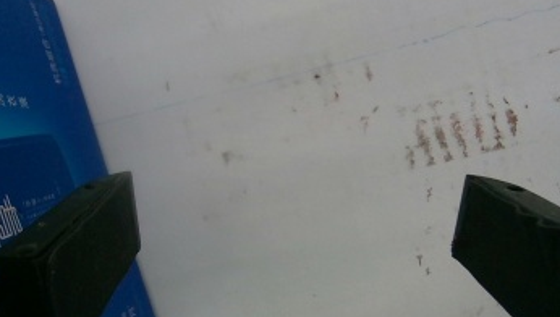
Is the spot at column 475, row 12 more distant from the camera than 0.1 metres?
yes
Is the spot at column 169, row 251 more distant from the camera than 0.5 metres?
no
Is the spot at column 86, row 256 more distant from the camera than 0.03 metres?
yes
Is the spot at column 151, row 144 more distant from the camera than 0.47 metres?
no
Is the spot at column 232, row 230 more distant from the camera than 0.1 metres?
yes
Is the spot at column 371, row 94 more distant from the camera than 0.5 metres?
no
